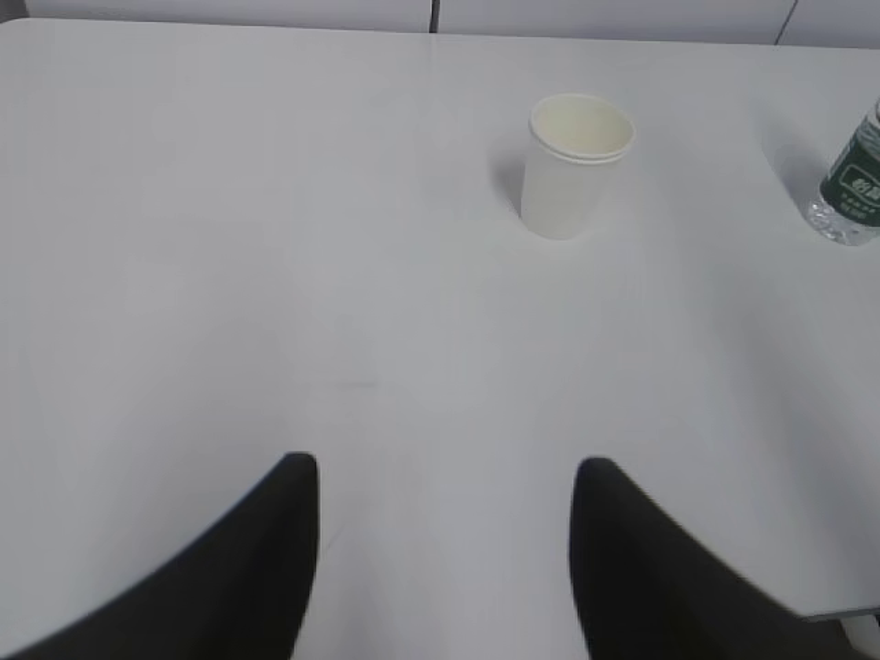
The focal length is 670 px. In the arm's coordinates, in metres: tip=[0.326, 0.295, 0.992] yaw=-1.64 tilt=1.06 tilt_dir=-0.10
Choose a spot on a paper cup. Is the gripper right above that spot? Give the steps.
Paper cup: pixel (575, 164)
Spot straight below the gripper: below the image
Gap right in the image: about 0.091 m
Gap up in the image: about 0.298 m
Image right, in the arm's axes = (cos(yaw), sin(yaw)) = (cos(-1.64), sin(-1.64)) = (-0.069, -0.998)
Image up, in the arm's axes = (-sin(yaw), cos(yaw)) = (0.998, -0.069)
Move = gap right * image right + gap up * image up = 0.091 * (-0.069, -0.998) + 0.298 * (0.998, -0.069) = (0.291, -0.111) m
New position = tip + move = (0.326, 0.295) + (0.291, -0.111) = (0.617, 0.184) m
Distance to move = sqrt(0.291^2 + (-0.111)^2) = 0.311 m
Lined up (within 0.02 m)? 0.311 >= 0.02, so no
